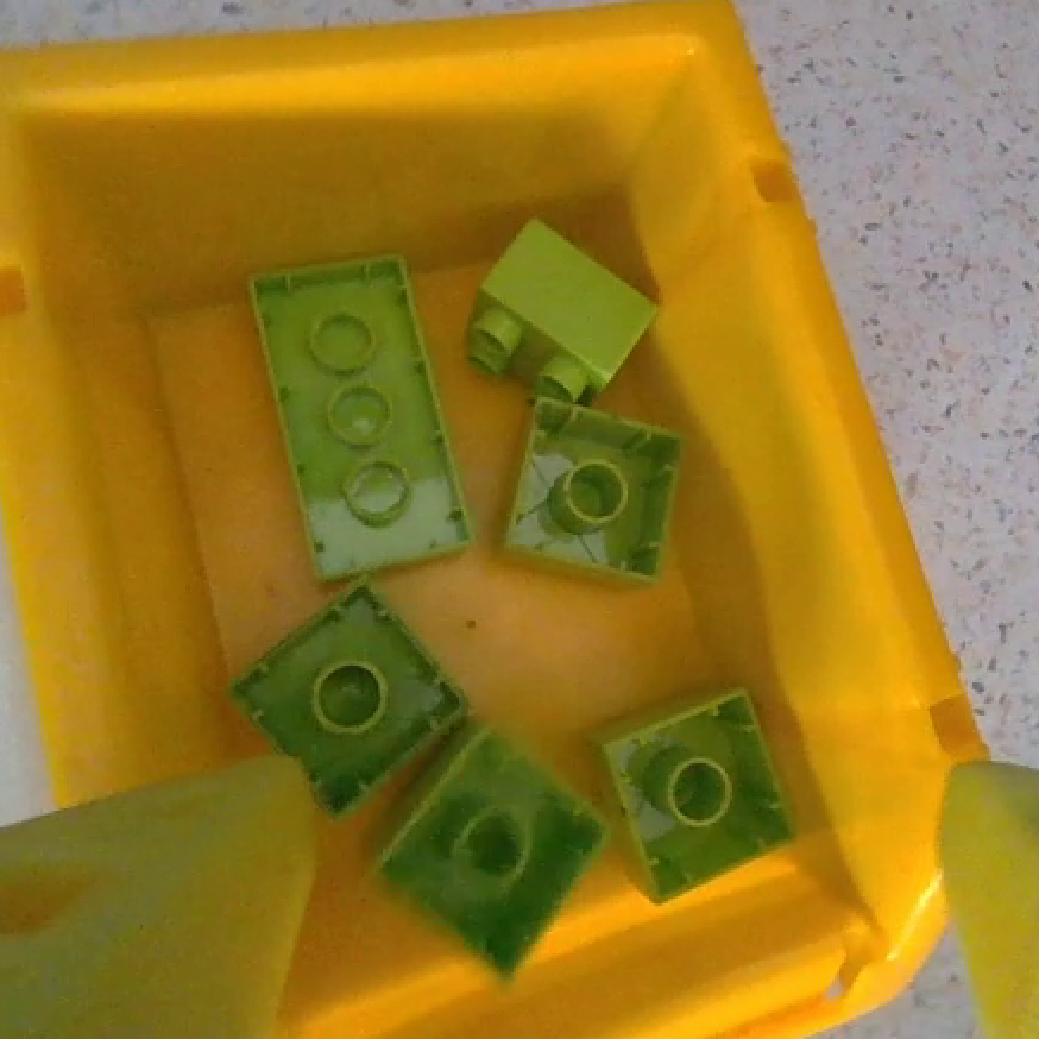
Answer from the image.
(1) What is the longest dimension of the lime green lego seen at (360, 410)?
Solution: 6.2 centimetres or so.
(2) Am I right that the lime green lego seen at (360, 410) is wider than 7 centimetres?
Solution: no
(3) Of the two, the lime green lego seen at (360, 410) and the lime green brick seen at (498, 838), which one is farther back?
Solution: It would be the lime green lego.
